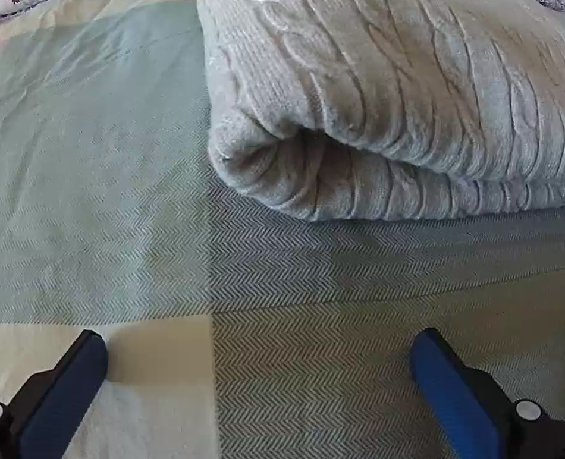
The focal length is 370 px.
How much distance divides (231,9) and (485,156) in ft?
0.252

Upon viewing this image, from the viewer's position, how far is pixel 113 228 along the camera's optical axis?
101 millimetres

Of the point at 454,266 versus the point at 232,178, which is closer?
the point at 232,178

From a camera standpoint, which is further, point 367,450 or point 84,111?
point 84,111

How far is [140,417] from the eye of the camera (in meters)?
0.075

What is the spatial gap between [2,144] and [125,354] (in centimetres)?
11.4

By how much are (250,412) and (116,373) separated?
35 mm

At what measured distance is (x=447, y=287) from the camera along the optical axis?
0.095 metres

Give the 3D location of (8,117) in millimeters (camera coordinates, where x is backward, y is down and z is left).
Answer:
(-130, -54, 128)

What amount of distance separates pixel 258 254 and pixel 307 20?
61mm

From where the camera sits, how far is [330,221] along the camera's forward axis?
0.105m

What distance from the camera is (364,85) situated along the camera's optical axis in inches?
2.71

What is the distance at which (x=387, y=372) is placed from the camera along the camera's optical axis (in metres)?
0.083

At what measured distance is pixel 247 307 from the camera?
0.298 ft

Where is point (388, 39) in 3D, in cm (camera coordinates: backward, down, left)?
(-7.4, -4.4, -2.5)

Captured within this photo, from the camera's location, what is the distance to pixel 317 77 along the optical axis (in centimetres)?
6.7

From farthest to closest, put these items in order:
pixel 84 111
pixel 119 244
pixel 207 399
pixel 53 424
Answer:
pixel 84 111
pixel 119 244
pixel 207 399
pixel 53 424

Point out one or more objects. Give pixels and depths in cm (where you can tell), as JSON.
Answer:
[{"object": "bed cover", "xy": [55, 179], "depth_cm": 11.1}, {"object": "cream cable-knit sweater", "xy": [412, 84]}]
